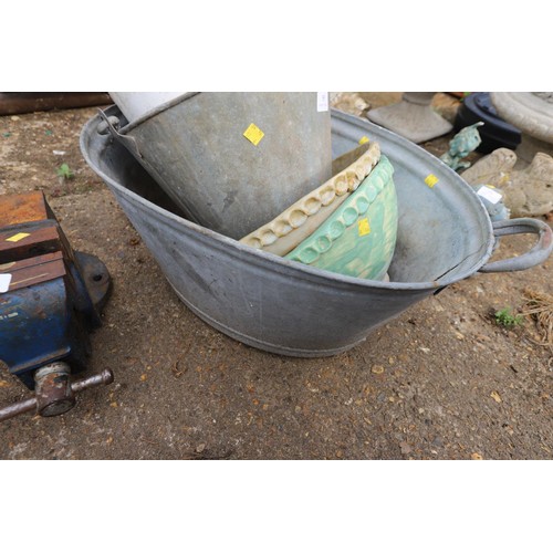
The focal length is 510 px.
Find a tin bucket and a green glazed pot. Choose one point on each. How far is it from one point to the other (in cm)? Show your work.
Tin bucket: pixel (232, 154), depth ≈ 63.0 cm
Green glazed pot: pixel (357, 230), depth ≈ 63.4 cm
Difference in the image plane ≈ 18.1 cm
Depth difference = 63.4 - 63.0 = 0.4 cm
Straight-line distance = √(difference in the image plane² + depth difference²) = √(18.1² + 0.4²) = 18.1 cm
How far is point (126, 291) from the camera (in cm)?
84.9
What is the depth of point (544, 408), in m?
0.80
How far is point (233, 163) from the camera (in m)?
0.64
